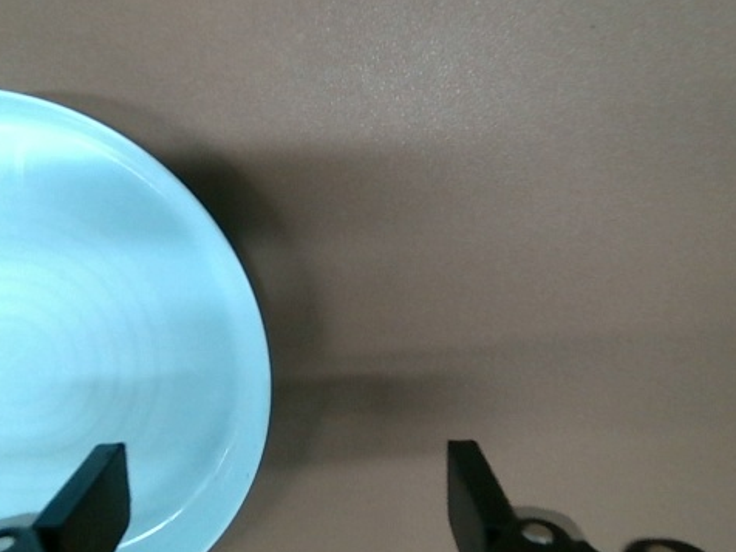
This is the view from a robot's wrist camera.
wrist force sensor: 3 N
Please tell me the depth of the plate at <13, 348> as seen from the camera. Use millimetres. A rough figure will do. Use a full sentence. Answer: From the viewpoint of this photo, the plate at <13, 348> is 200 mm away.
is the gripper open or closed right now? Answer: The gripper is open, with its two fingers well apart.
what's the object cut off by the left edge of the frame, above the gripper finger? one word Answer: Plate
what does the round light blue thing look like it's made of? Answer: Probably smooth, glossy plastic
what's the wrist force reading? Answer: 3 N
